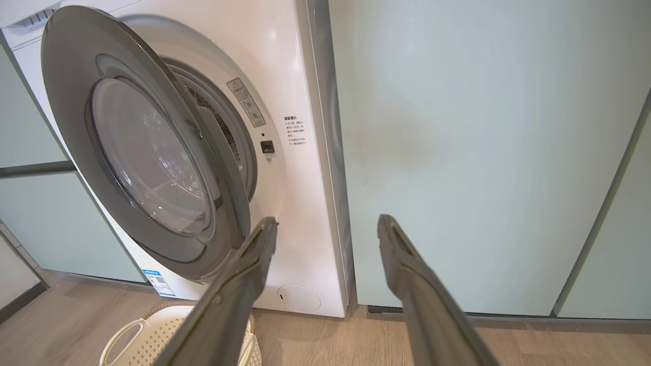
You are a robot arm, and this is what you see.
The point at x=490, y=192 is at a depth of 0.404 meters.
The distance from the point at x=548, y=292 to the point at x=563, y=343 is 0.181 meters.
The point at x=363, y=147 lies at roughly 0.403 meters from the camera.
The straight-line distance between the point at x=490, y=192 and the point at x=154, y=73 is 0.501 meters.
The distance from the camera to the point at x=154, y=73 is 0.276 meters.
